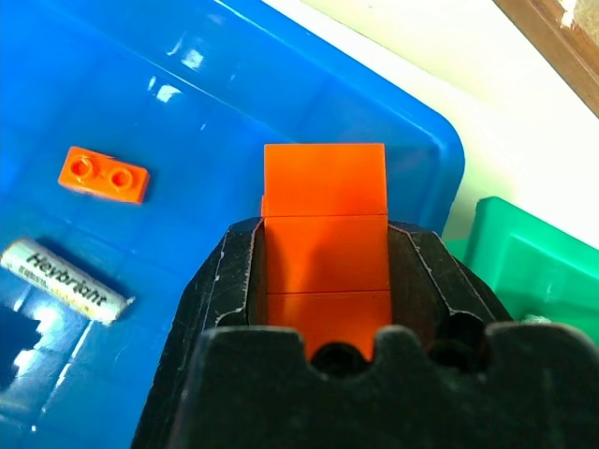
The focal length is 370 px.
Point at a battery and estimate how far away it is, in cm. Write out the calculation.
Location: (28, 259)
Edges: (56, 297), (73, 267)
Size in the image = √((73 − 56)² + (297 − 267)²) = 34 px
Actual size ≈ 1.3 cm
Depth = focal length × actual size / size in the image = 370 × 1.3 / 34 = 14.1 cm
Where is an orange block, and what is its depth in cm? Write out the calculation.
Location: (90, 172)
Edges: (98, 195), (110, 156)
Size in the image = √((110 − 98)² + (195 − 156)²) = 41 px
Actual size ≈ 1.7 cm
Depth = focal length × actual size / size in the image = 370 × 1.7 / 41 = 15.3 cm
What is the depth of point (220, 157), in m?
0.170
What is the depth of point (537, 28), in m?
0.235
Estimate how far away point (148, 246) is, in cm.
15.6
